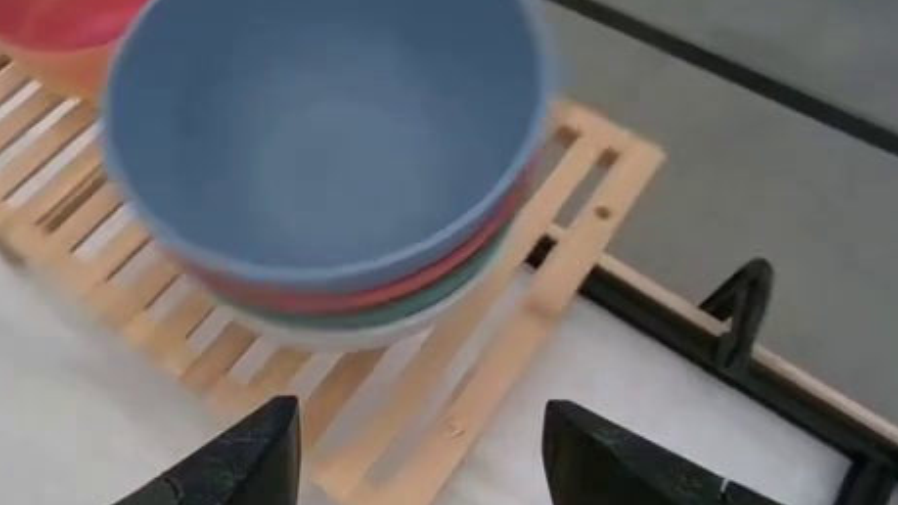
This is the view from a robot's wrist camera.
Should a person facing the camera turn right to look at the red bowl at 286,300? yes
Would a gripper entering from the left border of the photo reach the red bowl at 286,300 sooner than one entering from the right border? yes
